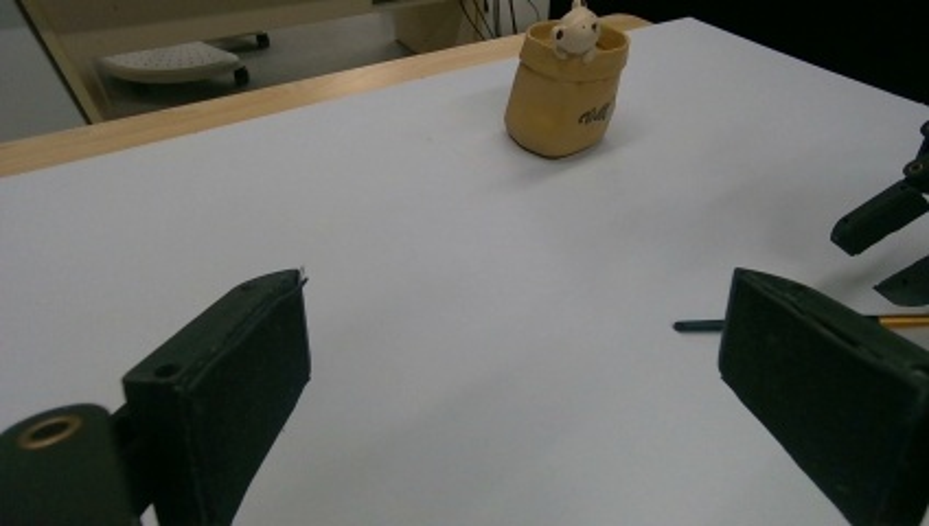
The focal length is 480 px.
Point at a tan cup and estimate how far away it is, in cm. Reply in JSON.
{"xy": [562, 93], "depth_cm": 32.3}
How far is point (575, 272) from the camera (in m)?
0.274
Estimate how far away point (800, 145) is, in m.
0.388
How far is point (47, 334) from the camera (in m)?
0.228
